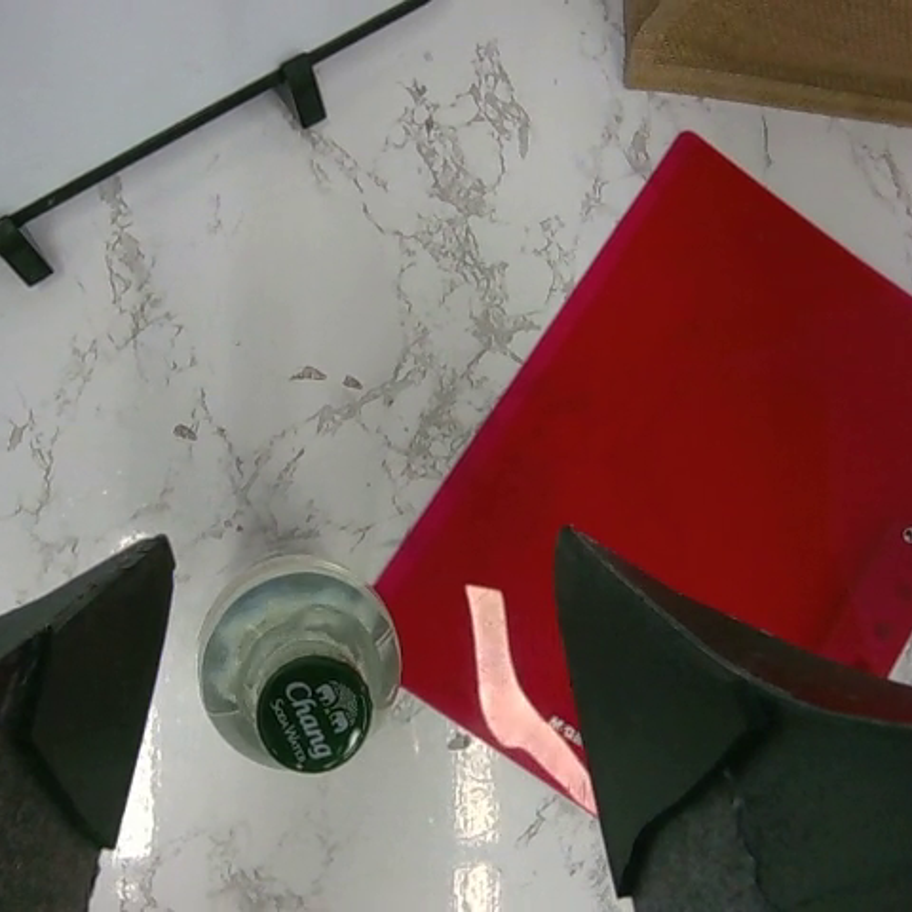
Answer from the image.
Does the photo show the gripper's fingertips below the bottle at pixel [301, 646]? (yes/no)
No
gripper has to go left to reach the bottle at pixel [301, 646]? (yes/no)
Yes
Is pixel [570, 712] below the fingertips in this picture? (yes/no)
Yes
